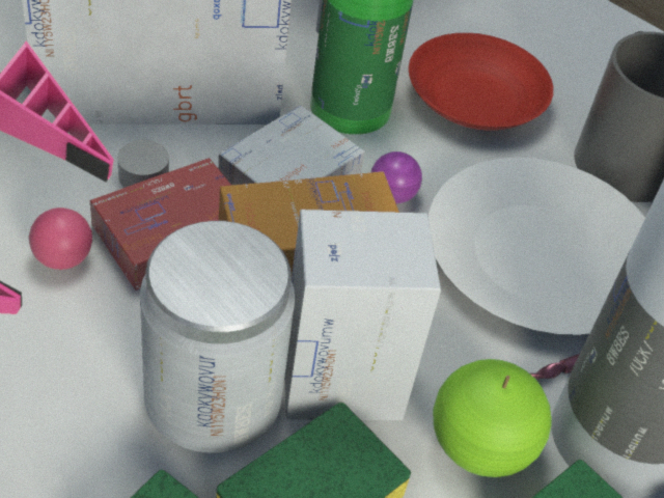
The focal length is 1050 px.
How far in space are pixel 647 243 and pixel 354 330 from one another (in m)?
0.169

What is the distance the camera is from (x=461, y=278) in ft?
2.451

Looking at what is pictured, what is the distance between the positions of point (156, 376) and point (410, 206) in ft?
0.925

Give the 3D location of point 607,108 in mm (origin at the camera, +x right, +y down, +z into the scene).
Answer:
(210, -107, 807)

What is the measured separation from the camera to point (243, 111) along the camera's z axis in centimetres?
84.4

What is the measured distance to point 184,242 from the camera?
23.44 inches

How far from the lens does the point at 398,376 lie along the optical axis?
0.643 m

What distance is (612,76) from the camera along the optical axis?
794mm

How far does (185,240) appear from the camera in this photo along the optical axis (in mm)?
597

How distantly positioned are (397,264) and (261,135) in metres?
0.250

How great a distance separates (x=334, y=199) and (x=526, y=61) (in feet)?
0.986

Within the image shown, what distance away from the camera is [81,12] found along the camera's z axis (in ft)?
2.479

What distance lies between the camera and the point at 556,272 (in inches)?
30.64

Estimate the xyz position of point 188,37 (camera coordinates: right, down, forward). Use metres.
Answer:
(-0.107, -0.157, 0.783)

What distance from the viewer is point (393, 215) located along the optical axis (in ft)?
2.024

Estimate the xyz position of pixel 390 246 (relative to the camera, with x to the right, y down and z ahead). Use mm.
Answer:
(33, -1, 600)

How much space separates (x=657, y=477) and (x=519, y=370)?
0.108 meters
